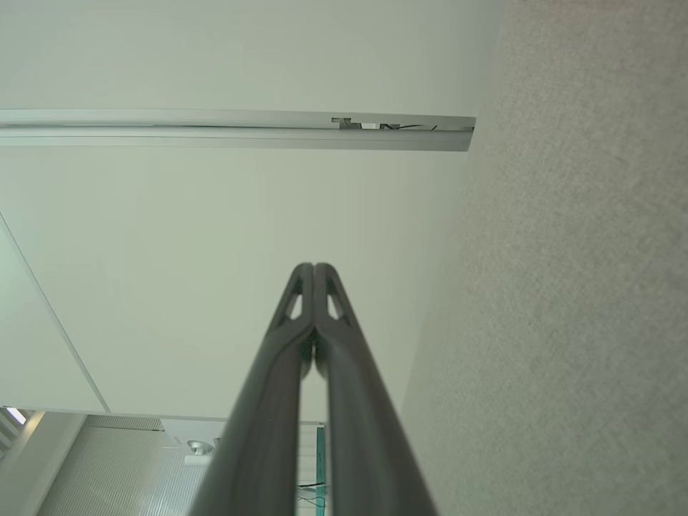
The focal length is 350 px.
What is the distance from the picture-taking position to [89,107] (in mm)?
614

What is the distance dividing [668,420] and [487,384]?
0.532 ft

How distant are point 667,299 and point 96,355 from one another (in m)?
1.27

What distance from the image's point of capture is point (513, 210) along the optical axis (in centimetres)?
27.4

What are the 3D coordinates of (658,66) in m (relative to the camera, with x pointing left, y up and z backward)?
(-0.137, 0.084, -0.155)

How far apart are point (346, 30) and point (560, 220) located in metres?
0.51

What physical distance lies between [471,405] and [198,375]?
96.7cm

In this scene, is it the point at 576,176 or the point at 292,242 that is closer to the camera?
the point at 576,176

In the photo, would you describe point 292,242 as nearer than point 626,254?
No

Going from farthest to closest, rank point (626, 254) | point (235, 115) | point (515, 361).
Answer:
1. point (235, 115)
2. point (515, 361)
3. point (626, 254)

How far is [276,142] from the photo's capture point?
26.20 inches

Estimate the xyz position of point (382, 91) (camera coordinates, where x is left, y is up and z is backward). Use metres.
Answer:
(-0.067, 0.295, -0.621)

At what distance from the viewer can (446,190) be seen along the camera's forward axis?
73.0 centimetres

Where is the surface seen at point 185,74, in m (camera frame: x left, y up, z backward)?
(0.279, 0.325, -0.590)

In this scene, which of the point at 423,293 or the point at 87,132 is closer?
the point at 87,132

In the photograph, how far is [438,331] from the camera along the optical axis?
45.5 centimetres

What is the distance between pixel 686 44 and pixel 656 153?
0.04 metres

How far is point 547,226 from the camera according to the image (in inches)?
9.08

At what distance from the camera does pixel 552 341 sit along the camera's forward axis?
22.3 cm

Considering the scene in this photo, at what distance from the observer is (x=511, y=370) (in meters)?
0.27

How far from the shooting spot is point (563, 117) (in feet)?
0.72

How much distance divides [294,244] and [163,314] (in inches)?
17.16

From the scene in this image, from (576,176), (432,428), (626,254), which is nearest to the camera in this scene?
(626,254)
